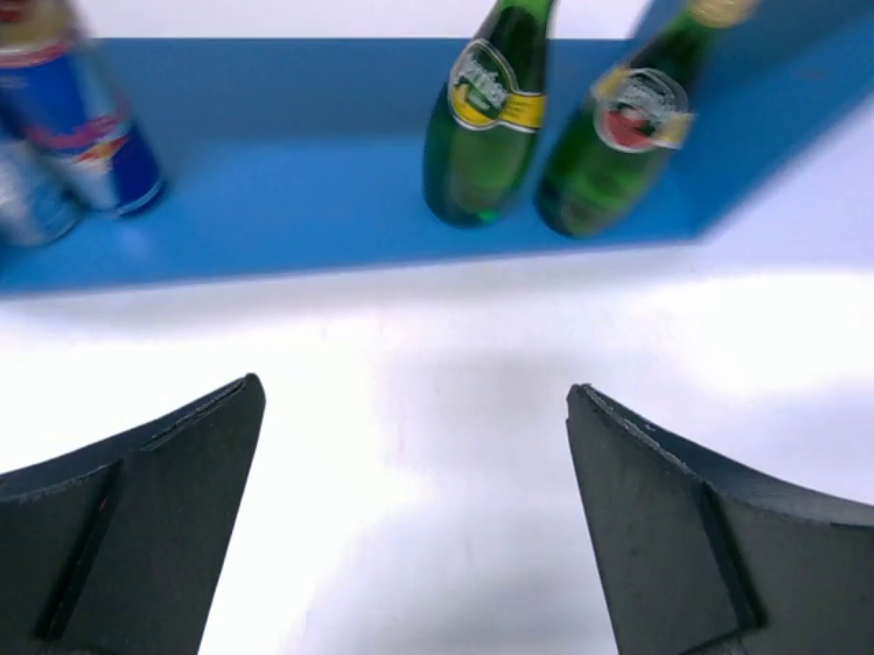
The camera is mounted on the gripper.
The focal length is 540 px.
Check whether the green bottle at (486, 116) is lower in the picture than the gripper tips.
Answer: No
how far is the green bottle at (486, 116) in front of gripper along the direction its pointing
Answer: 19.4 centimeters
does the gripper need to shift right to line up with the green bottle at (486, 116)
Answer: Yes
